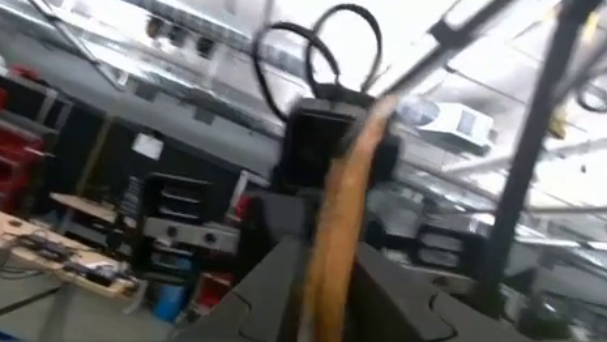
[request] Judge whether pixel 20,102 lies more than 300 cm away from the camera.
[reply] yes
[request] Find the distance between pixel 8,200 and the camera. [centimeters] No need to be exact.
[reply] Roughly 415 cm.
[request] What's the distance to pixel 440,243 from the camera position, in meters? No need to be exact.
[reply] It's 0.23 m away.
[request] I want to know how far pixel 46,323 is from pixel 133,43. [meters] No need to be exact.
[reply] They're about 3.51 m apart.
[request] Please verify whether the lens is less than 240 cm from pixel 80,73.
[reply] no
